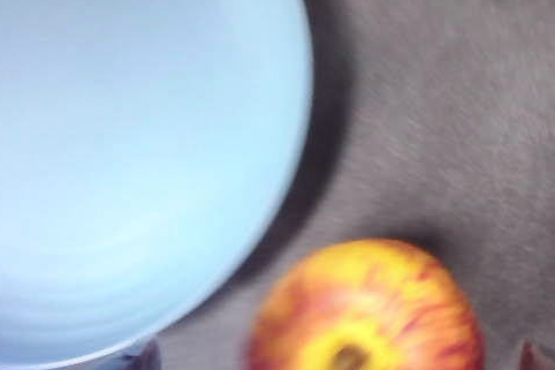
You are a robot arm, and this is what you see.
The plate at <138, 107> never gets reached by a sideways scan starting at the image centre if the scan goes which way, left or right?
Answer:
right
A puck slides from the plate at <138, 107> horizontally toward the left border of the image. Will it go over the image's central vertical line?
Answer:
no
